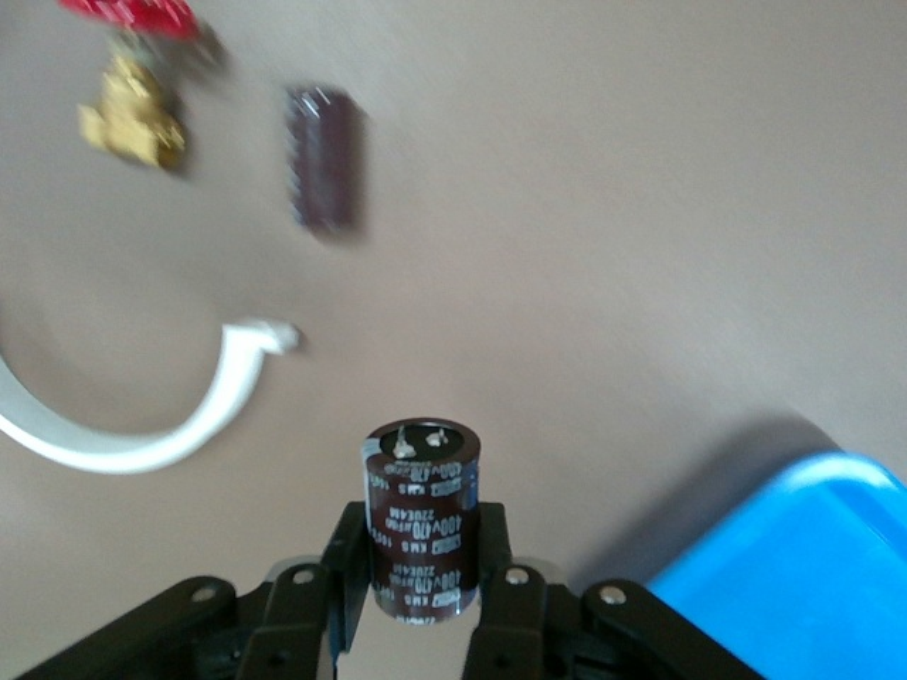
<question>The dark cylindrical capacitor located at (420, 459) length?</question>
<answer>52 millimetres</answer>
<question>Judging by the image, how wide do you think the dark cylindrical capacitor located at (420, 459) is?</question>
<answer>28 millimetres</answer>
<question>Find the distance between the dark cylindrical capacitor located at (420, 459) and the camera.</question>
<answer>135 millimetres</answer>
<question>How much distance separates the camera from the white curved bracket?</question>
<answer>297 millimetres</answer>
